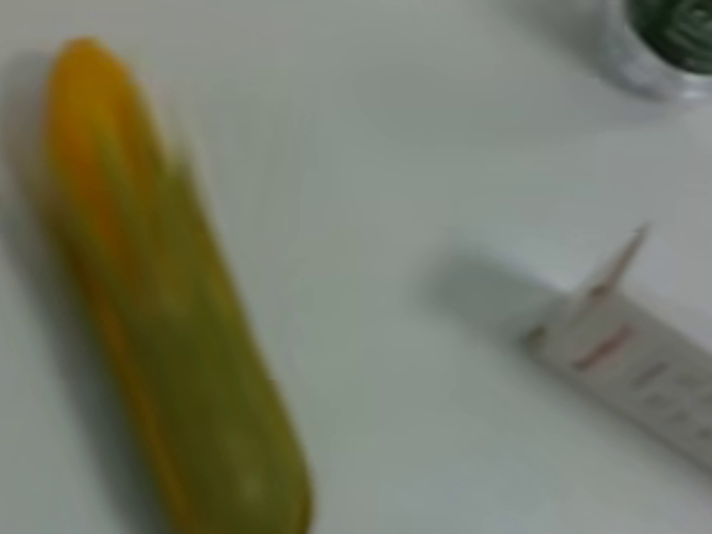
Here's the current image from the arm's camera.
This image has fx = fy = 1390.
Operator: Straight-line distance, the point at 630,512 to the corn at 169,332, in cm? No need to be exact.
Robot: 18 centimeters
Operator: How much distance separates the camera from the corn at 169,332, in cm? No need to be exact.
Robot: 39 centimeters
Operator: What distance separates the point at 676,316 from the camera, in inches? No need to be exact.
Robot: 16 inches
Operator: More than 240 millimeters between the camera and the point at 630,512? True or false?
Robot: true
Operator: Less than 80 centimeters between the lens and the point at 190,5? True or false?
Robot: true
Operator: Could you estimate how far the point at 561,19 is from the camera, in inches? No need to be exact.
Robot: 21 inches
